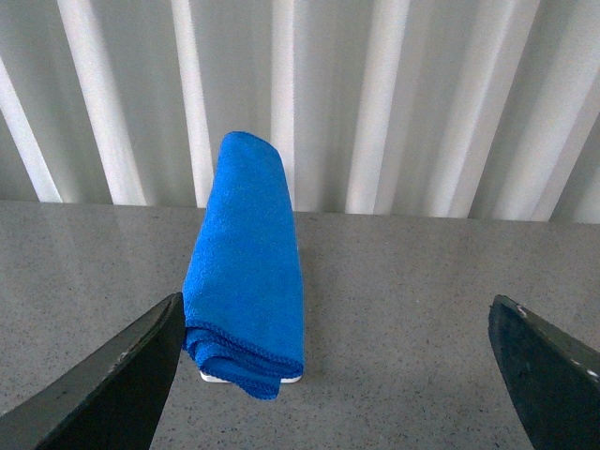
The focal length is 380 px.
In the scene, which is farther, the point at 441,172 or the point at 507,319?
the point at 441,172

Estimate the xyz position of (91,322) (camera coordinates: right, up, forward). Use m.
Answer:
(-0.248, -0.111, 0.443)

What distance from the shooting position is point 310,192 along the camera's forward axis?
691 millimetres

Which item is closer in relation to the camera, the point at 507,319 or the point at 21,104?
the point at 507,319

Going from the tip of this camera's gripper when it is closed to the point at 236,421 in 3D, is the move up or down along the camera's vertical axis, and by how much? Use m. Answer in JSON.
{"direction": "down", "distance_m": 0.156}

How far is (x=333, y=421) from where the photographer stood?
0.349m

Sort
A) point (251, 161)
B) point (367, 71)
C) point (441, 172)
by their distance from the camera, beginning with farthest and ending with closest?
point (441, 172) → point (367, 71) → point (251, 161)

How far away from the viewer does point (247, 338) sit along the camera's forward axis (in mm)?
264

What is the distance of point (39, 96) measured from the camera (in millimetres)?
603

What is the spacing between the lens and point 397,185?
69.0 cm

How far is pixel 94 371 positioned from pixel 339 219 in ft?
2.072

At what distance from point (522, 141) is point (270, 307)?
580 mm

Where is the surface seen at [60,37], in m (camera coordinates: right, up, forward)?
(-0.368, 0.296, 0.570)

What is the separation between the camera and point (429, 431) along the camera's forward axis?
1.134ft

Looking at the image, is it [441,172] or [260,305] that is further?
[441,172]

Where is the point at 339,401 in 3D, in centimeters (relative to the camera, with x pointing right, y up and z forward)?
(4.0, -16.9, 36.7)

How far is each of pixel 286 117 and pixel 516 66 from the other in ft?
1.188

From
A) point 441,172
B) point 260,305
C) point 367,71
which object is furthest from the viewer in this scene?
point 441,172

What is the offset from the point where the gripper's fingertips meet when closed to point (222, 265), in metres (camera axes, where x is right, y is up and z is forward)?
(-0.070, -0.007, 0.195)

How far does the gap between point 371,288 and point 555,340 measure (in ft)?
1.468

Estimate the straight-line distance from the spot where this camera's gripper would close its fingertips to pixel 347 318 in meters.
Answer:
0.379

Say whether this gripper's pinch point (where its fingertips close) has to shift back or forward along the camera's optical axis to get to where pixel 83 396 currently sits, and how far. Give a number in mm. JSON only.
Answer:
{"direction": "back", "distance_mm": 39}

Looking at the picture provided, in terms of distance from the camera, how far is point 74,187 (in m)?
0.704

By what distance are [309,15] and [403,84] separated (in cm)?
17.5

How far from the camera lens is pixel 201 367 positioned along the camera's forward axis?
0.267 metres

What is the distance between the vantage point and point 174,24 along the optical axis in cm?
53.5

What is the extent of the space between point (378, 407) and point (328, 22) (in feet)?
1.669
